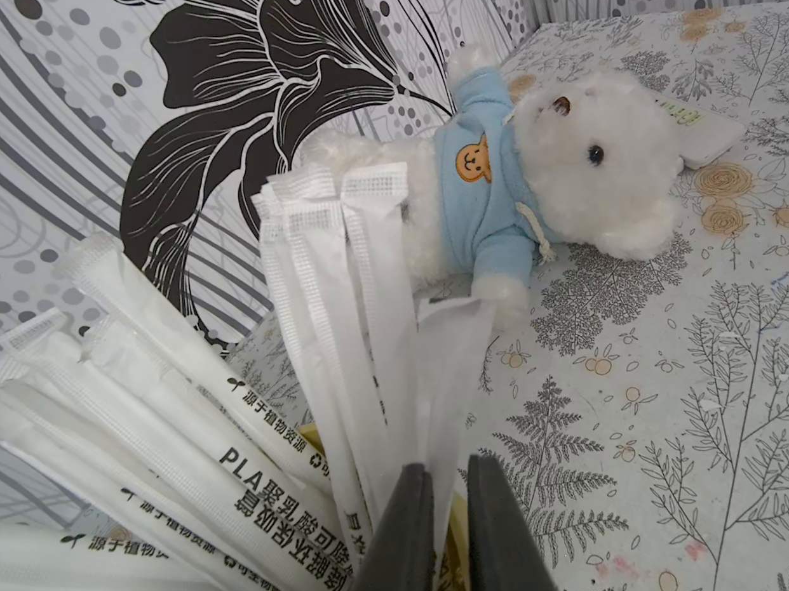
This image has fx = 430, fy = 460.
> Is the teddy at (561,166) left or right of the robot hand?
My answer: right.
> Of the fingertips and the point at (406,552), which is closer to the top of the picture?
The fingertips are closer to the top edge than the point at (406,552).
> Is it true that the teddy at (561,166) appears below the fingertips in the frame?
No.
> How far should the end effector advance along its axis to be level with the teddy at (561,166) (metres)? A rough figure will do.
Around 0.22 m to go.
